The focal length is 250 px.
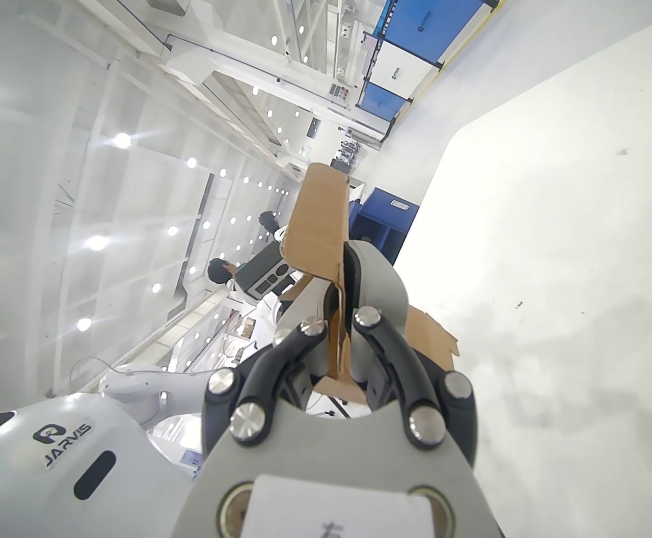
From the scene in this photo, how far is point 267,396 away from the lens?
0.066 m

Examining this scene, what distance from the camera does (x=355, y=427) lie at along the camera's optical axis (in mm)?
60

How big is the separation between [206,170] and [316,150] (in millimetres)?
3019

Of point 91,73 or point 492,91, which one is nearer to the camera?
point 492,91

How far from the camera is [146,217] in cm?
433.8

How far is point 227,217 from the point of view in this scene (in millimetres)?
6713

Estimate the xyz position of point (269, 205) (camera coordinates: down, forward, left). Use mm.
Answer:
(-1680, 7226, 1873)

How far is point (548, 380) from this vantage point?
0.814ft

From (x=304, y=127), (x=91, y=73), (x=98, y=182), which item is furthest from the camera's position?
(x=304, y=127)

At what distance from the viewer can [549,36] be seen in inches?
61.46

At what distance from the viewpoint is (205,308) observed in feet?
20.031

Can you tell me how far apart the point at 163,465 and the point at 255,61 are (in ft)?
18.069

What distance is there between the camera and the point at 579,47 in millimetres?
1261

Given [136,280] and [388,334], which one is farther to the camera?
[136,280]

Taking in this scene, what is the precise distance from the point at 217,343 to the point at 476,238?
22.073ft

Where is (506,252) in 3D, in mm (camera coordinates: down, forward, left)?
(-14, 372, -263)

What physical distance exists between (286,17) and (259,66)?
68.62 inches

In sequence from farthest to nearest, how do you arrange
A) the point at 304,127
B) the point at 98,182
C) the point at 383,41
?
1. the point at 304,127
2. the point at 383,41
3. the point at 98,182

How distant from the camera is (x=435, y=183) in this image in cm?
72.4

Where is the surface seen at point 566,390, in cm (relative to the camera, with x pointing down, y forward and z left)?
(12.5, 22.8, -22.7)

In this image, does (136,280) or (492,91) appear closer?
(492,91)

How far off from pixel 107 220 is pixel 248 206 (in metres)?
3.636

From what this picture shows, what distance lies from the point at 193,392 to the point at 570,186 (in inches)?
29.20
